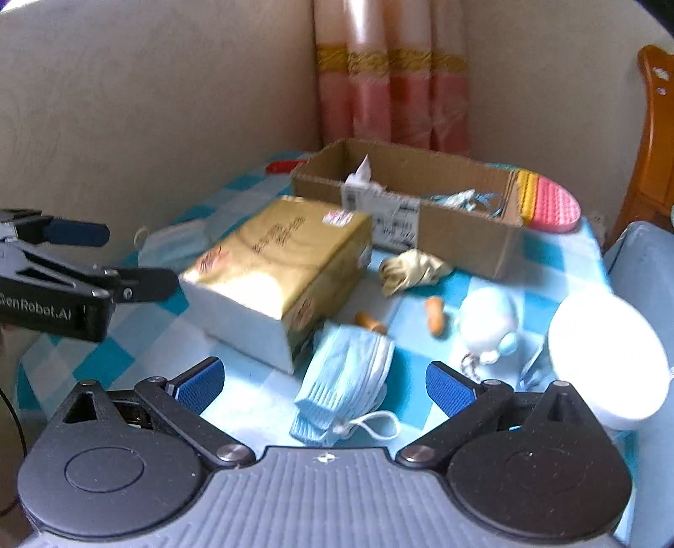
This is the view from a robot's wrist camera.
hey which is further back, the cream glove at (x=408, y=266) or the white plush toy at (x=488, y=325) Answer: the cream glove
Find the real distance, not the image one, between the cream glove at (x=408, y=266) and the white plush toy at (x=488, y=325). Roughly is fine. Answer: roughly 88mm
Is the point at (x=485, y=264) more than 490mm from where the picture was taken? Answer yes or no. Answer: no
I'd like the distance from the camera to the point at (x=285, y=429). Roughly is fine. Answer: roughly 184mm
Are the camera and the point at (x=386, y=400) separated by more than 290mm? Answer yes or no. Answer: no
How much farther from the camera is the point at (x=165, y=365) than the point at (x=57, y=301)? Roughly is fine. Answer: roughly 144mm
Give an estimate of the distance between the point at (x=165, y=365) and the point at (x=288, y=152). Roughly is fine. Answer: roughly 509mm
